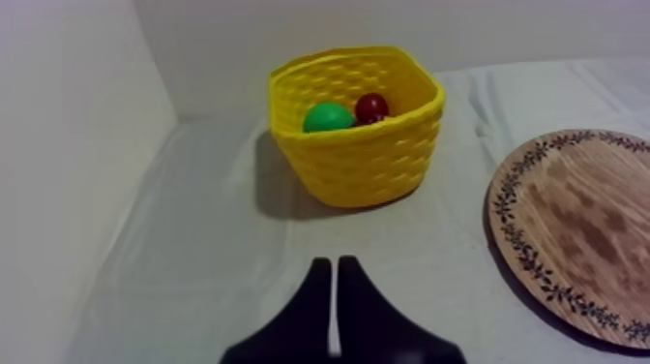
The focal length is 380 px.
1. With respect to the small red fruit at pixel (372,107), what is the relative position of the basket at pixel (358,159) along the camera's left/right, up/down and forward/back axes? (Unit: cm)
left: 3.5, down: 8.5, back: 15.2
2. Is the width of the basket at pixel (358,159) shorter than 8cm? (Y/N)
N
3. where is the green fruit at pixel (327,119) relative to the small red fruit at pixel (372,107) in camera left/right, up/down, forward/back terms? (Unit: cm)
left: 6.6, down: 2.7, back: 5.2
